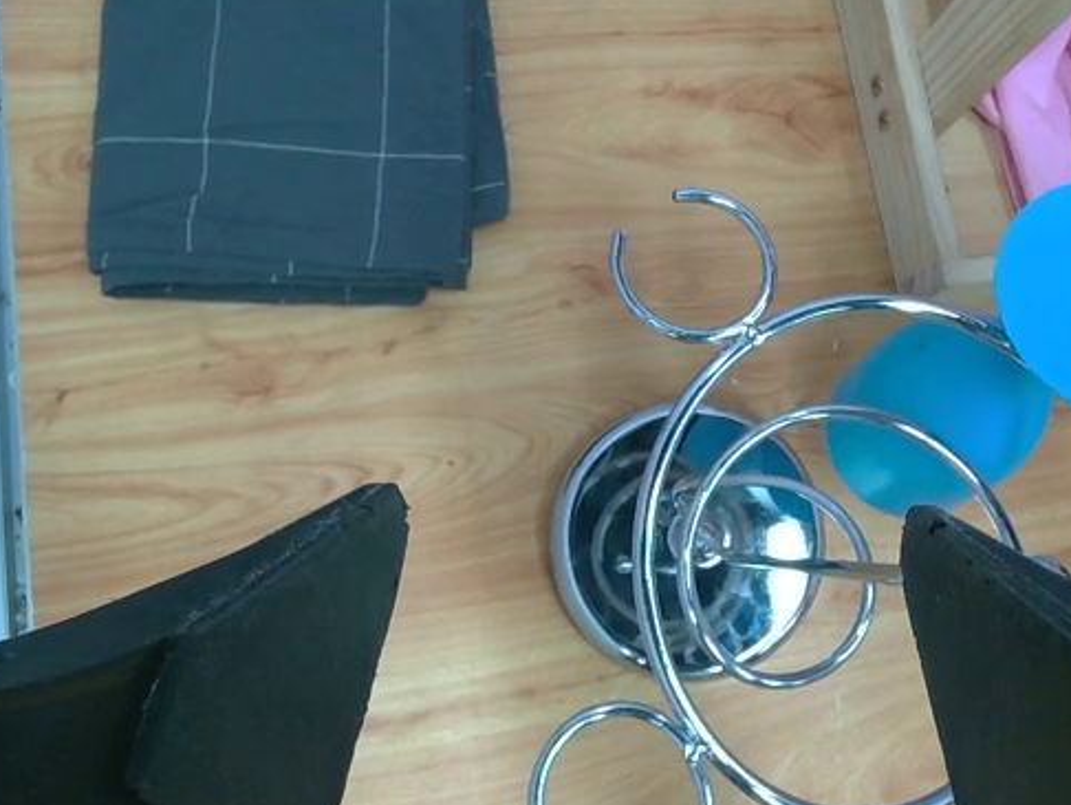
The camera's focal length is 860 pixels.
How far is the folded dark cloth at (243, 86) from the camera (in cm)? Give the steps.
Actual span ≈ 20.0 cm
Edge pixels: (98, 86), (496, 86)
Span in the image = 496 − 98 = 398 px
Distance = focal length × actual span ÷ span in the image = 860 × 20.0 ÷ 398 = 43.2 cm
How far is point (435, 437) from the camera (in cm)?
45.0
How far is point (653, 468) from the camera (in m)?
0.225
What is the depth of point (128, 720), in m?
0.073
